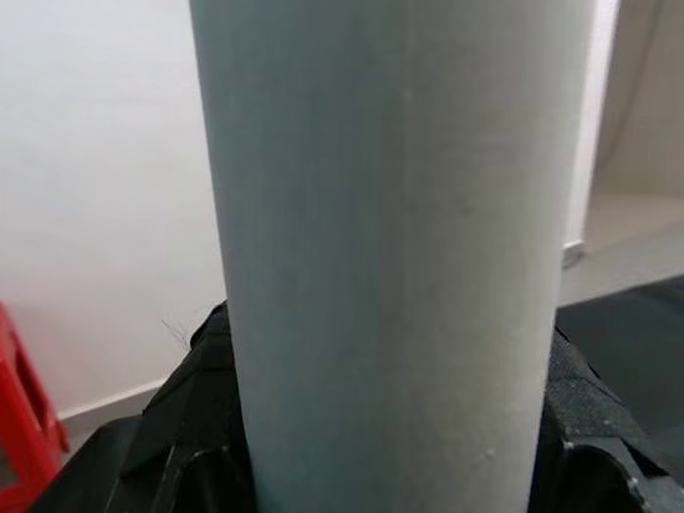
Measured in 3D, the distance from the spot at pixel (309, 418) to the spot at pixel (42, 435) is 45 inches.
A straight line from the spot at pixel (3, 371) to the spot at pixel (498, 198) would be 39 inches long.
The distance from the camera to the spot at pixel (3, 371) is 33 inches.
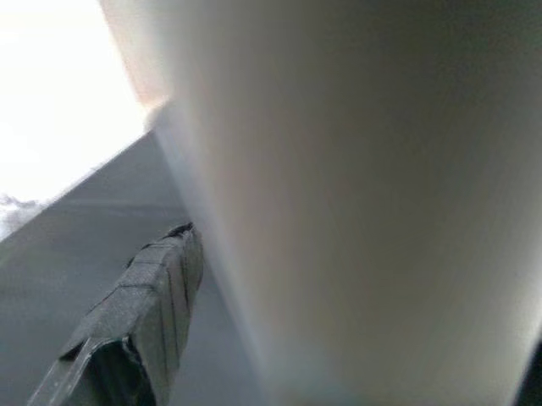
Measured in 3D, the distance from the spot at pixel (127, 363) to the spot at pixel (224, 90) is 2 inches.
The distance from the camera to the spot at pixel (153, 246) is 3 inches.
